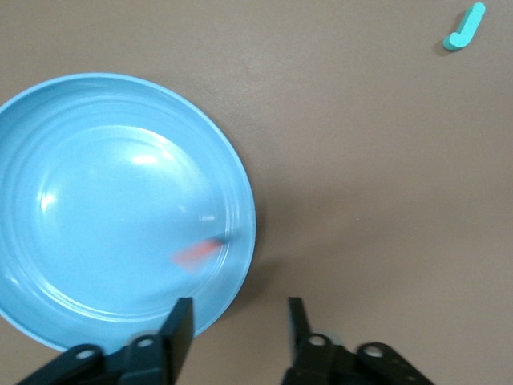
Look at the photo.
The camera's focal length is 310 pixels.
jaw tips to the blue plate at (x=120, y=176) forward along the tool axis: 7 cm
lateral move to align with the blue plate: left: 9 cm
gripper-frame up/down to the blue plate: up: 7 cm
